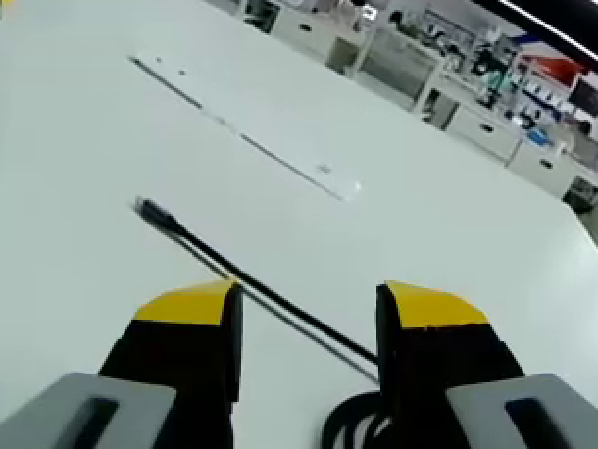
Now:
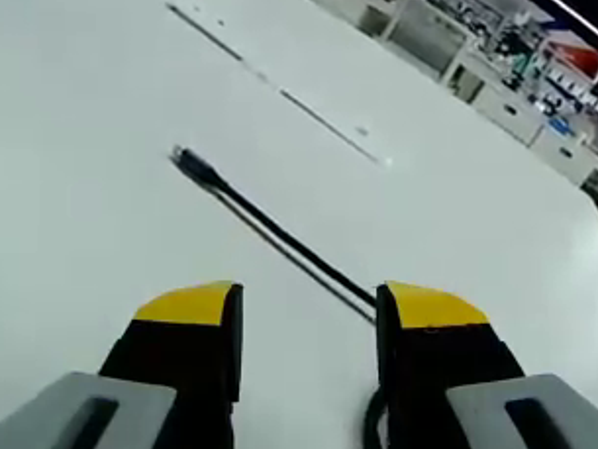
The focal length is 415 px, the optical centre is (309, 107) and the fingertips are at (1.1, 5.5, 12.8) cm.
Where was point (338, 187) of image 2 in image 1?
[300, 226]
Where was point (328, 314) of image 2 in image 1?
[298, 350]
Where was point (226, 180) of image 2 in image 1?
[186, 227]
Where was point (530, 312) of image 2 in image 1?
[517, 326]
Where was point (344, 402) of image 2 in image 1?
[312, 430]
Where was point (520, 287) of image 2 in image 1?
[505, 302]
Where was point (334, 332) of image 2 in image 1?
[304, 366]
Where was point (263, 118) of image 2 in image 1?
[224, 165]
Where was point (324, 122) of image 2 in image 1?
[285, 163]
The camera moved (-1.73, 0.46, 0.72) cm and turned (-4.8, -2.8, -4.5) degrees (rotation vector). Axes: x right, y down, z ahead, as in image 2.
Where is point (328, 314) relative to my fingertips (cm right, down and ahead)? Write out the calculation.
Match in image 1: (298, 350)
Lens distortion: too large to triangulate
Depth by eye ≈ 18.1 cm
Right of the camera ≈ 0.9 cm
Down from the camera ≈ 9.9 cm
Offset = (right, down, depth) - fingertips = (0.9, 9.9, 18.1) - (1.1, 5.5, 12.8) = (-0.2, 4.4, 5.3) cm
Would closing now pinch that exact spot? no
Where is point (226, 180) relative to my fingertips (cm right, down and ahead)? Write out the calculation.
Match in image 1: (186, 227)
Lens distortion: too large to triangulate
Depth by eye ≈ 23.6 cm
Right of the camera ≈ -4.9 cm
Down from the camera ≈ 4.3 cm
Offset = (right, down, depth) - fingertips = (-4.9, 4.3, 23.6) - (1.1, 5.5, 12.8) = (-6.0, -1.2, 10.8) cm
Would closing now pinch that exact spot? no
